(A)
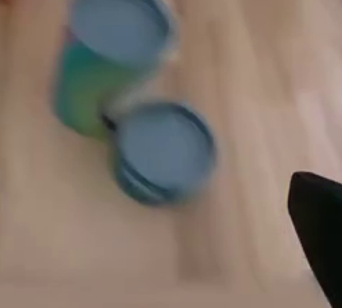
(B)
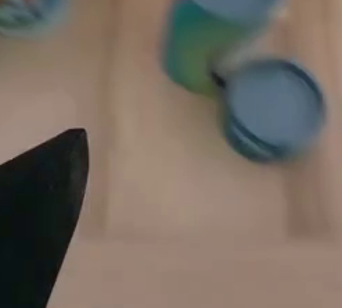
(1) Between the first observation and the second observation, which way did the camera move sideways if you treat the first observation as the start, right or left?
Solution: left
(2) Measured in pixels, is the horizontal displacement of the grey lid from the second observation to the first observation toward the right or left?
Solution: left
